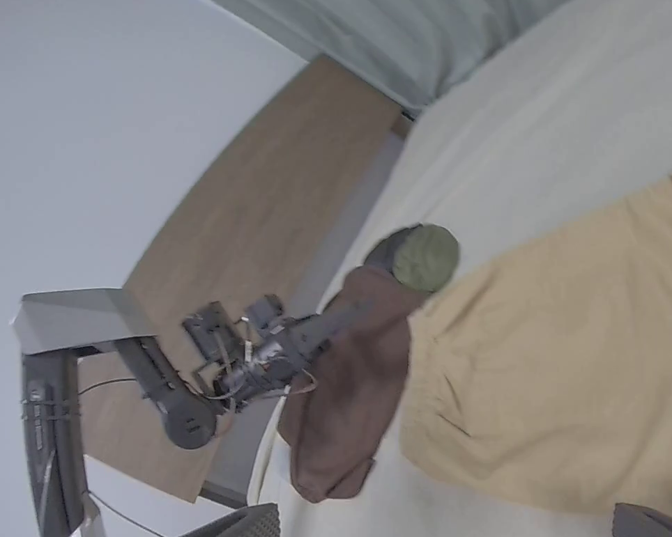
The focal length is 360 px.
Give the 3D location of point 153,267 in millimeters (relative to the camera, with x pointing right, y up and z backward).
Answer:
(-484, 14, -954)

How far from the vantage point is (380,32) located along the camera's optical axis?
1.22 m

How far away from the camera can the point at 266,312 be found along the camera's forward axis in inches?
16.18

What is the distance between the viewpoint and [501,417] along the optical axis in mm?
227

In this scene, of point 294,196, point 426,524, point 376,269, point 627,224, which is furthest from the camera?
point 294,196

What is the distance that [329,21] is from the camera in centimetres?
127.9

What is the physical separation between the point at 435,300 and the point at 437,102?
1.20 m

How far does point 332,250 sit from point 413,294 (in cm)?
66.8

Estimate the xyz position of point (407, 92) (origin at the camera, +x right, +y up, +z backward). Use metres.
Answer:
(0.247, 0.695, -1.361)

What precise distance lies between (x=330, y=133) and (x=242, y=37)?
1.888 feet

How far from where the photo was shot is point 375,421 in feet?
1.41

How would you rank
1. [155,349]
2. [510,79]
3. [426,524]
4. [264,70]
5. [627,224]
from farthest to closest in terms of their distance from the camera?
[264,70], [510,79], [155,349], [426,524], [627,224]

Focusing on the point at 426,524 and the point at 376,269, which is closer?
the point at 426,524

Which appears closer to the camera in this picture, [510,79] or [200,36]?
[510,79]

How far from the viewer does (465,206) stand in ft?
1.83

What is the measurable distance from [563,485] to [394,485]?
0.740 feet

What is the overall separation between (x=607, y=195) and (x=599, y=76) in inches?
11.02

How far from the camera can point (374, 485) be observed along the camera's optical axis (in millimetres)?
368

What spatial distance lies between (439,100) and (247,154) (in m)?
0.71

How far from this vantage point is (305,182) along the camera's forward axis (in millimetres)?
1176

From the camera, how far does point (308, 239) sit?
1116mm

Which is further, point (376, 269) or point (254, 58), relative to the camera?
point (254, 58)

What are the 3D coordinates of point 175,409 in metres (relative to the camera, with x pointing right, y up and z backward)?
(-0.180, -0.143, -0.373)
